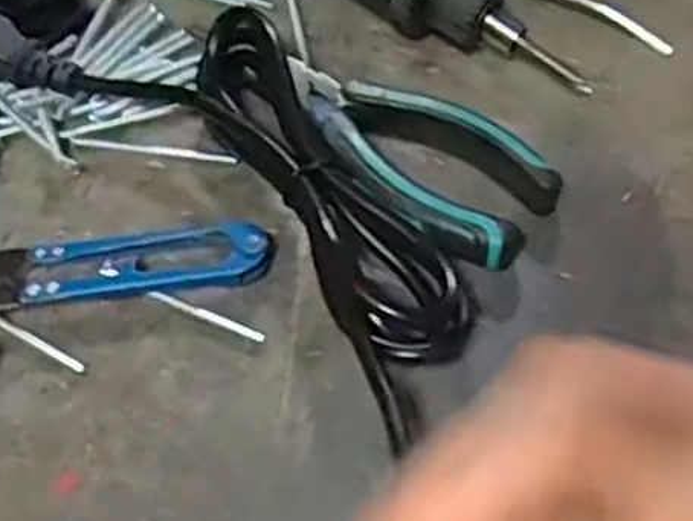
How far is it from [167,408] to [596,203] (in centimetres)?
16.0

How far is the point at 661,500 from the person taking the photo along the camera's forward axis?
16.4 cm

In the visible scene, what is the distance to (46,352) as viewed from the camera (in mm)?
321

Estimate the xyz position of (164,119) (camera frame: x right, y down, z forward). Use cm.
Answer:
(-6.8, -5.3, 37.6)

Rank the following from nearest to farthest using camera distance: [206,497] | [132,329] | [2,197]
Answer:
1. [206,497]
2. [132,329]
3. [2,197]

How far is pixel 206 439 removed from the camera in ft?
0.990

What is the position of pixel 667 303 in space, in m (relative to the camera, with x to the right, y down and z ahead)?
(0.105, 0.014, 0.312)

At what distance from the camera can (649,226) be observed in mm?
330

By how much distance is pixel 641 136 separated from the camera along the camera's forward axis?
0.357m

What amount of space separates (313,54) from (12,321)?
156 millimetres

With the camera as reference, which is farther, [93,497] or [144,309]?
[144,309]

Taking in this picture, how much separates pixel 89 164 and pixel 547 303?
0.576ft

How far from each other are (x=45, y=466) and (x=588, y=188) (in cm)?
20.1

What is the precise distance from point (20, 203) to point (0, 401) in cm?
8.0

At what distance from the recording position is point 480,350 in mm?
314

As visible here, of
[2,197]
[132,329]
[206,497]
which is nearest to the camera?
[206,497]

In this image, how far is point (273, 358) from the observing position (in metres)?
0.314

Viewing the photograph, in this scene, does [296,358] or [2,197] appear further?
[2,197]

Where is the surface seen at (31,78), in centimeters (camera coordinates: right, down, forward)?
(-11.5, -6.7, 37.0)

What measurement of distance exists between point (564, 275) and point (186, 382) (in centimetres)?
12.8

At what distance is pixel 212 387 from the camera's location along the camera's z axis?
0.311 metres

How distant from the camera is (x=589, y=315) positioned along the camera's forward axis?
31.5 centimetres

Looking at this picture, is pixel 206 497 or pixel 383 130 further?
pixel 383 130
